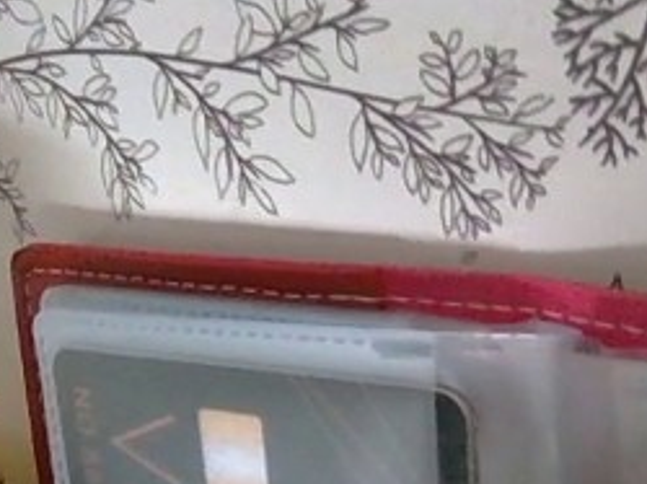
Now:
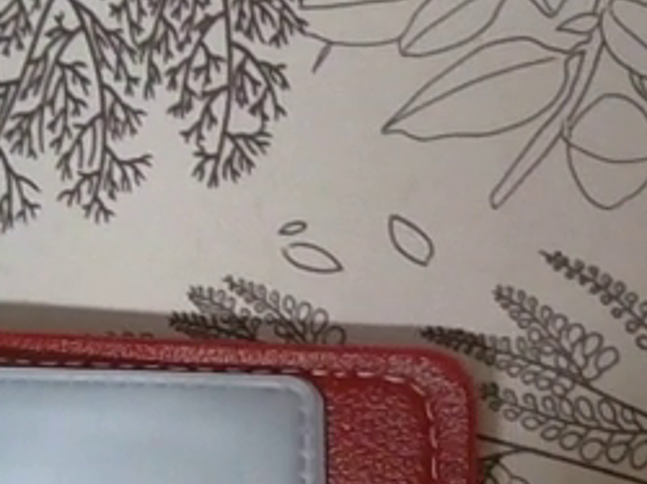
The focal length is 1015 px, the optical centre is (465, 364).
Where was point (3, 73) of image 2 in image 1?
out of view
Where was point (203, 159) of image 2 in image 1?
out of view
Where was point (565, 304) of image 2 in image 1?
out of view
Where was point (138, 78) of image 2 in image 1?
out of view
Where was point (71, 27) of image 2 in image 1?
out of view
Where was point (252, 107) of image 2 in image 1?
out of view
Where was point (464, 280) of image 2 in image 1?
out of view
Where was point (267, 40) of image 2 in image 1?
out of view
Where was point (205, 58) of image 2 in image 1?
out of view
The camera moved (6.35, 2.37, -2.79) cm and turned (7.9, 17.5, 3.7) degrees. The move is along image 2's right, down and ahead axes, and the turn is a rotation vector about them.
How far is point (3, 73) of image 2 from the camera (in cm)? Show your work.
Same point in image 1: out of view, so can't triangulate
Estimated depth ~ 10.6 cm
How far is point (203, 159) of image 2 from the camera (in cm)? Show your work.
Same point in image 1: out of view, so can't triangulate
Estimated depth ~ 10.1 cm
